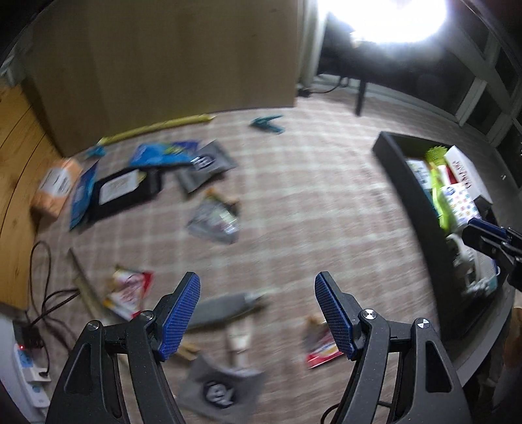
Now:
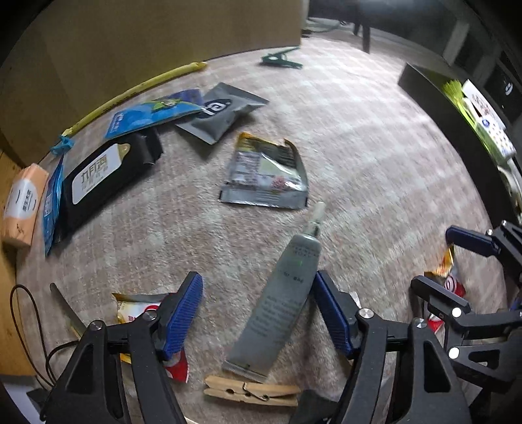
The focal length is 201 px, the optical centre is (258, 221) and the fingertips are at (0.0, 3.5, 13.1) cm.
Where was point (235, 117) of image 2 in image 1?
[211, 174]
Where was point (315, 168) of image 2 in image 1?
[248, 220]
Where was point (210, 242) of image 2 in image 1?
[175, 248]
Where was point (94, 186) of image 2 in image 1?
[116, 196]
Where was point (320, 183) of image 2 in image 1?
[248, 231]
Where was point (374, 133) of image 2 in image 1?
[314, 198]
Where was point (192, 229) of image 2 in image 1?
[167, 239]
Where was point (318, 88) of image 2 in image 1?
[284, 155]
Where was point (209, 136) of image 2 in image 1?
[193, 184]
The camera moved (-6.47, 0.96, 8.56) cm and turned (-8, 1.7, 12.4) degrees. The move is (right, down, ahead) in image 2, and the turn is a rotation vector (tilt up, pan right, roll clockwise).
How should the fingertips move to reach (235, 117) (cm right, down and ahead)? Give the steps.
Match in image 1: (211, 174)
Lens distortion: large, but it mostly cancels out here
Corrected for the turn = (211, 174) rotated by (8, -1.7, -12.4) degrees = (190, 156)
Parallax in x = 190 − 235 = -45 px
Pixels from centre = 190 − 258 = -68 px
Depth = (focal length × move right − pixels from centre × move ahead) ÷ parallax = (201 × (-6.47) − (-68) × 8.56) ÷ (-45) = (-1300.47 − (-582.08)) ÷ (-45) = -718.39 ÷ (-45) = 16.0 cm
Right of the camera ≈ -2.1 cm
Down from the camera ≈ -9.2 cm
Offset = (right, down, depth) − fingertips = (-2.1, -9.2, 16.0) − (0.0, 3.5, 13.1) = (-2.1, -12.7, 2.9) cm
Would the fingertips close on that exact spot? no
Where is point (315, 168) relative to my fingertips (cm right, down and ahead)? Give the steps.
Match in image 1: (248, 220)
Lens distortion: small
Corrected for the turn = (248, 220) rotated by (8, -1.7, -12.4) degrees = (239, 195)
Parallax in x = 239 − 315 = -76 px
Pixels from centre = 239 − 258 = -19 px
Depth = (focal length × move right − pixels from centre × move ahead) ÷ parallax = (201 × (-6.47) − (-19) × 8.56) ÷ (-76) = (-1300.47 − (-162.64)) ÷ (-76) = -1137.83 ÷ (-76) = 15.0 cm
Right of the camera ≈ 4.5 cm
Down from the camera ≈ -4.2 cm
Offset = (right, down, depth) − fingertips = (4.5, -4.2, 15.0) − (0.0, 3.5, 13.1) = (4.5, -7.7, 1.9) cm
Would the fingertips close on that exact spot? no
